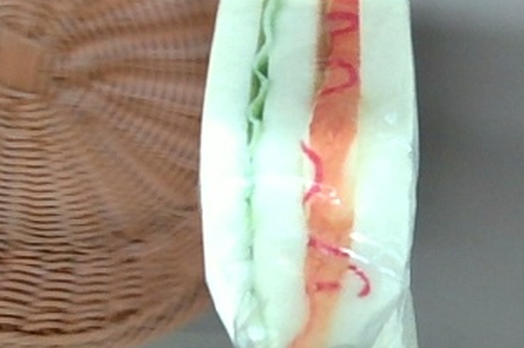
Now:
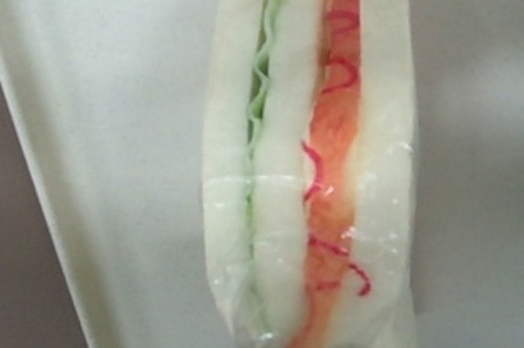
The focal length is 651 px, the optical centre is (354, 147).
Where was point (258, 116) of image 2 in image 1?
moved
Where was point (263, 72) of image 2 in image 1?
moved
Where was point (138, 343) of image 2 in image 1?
out of view
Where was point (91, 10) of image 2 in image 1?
out of view
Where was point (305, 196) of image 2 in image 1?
moved
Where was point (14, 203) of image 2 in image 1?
out of view
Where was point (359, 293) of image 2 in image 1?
moved
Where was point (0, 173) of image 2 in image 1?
out of view
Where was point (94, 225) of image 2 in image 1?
out of view
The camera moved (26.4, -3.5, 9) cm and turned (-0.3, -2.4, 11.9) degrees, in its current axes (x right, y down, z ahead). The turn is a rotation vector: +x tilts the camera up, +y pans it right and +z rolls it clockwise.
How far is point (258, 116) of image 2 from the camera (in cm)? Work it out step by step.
In image 1: it moved, so can't triangulate
Depth by eye ≈ 15.7 cm
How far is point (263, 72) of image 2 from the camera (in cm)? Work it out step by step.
In image 1: it moved, so can't triangulate
Depth by eye ≈ 16.4 cm
